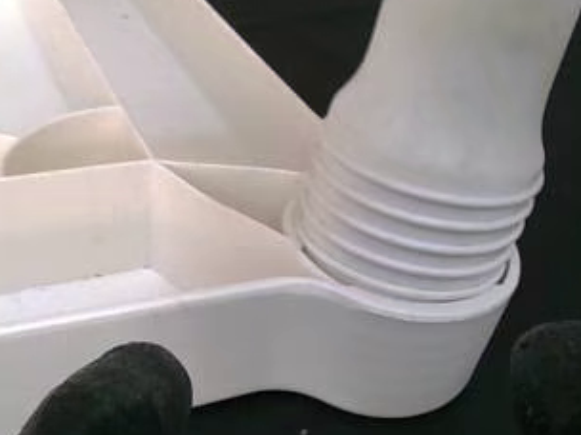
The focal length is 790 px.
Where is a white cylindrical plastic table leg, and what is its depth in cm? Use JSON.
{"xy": [425, 180], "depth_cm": 17.3}
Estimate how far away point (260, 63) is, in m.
0.279
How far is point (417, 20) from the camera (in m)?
0.164
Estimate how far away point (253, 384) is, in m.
0.198
